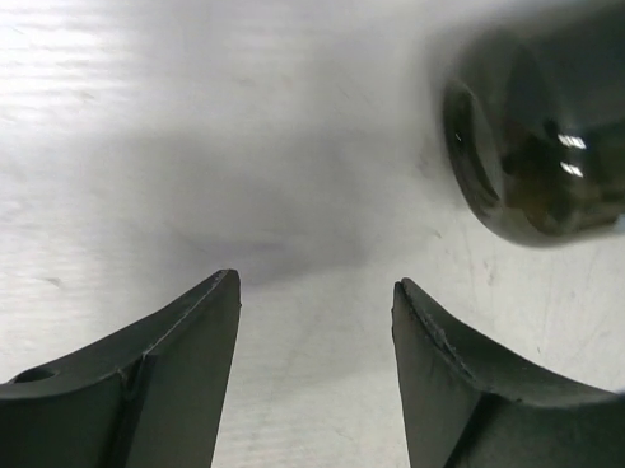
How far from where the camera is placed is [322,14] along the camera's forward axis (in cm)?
15.9

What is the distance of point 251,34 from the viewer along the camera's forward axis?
6.15 inches

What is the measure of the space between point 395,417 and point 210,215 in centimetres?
12.3

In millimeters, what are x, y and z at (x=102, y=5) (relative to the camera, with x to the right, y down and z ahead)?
(-60, -65, 144)

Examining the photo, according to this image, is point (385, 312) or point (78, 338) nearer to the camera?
point (78, 338)

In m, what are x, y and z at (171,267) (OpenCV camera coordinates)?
(-0.048, 0.012, 0.173)

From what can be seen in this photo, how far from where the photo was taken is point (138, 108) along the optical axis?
155mm

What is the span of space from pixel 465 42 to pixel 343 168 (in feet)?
0.204

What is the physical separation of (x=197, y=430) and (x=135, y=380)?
0.038 m

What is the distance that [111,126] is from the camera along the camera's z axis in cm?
15.4

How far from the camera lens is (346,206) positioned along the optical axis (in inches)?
7.18

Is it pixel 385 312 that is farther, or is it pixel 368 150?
pixel 385 312

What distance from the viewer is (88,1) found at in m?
0.143

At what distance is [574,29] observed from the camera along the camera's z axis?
4.32 inches

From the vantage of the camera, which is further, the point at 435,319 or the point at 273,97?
the point at 273,97

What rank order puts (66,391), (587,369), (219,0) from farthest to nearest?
(587,369) > (219,0) > (66,391)

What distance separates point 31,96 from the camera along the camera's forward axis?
14.7cm

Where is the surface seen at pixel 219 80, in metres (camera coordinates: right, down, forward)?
(-0.029, -0.048, 0.158)

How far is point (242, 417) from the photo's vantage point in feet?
0.656

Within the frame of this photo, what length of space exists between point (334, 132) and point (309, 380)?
0.324 feet

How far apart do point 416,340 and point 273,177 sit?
8.7 cm

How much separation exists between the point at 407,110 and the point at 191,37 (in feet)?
0.251

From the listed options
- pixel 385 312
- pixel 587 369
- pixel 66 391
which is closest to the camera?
pixel 66 391
